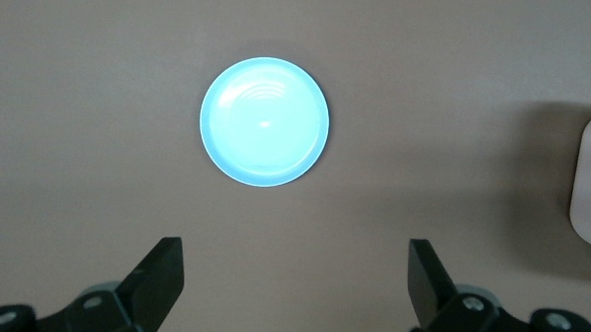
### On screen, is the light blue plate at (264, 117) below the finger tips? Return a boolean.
false

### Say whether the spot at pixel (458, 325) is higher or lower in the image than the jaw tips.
lower

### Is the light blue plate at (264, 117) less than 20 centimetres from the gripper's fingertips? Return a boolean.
false

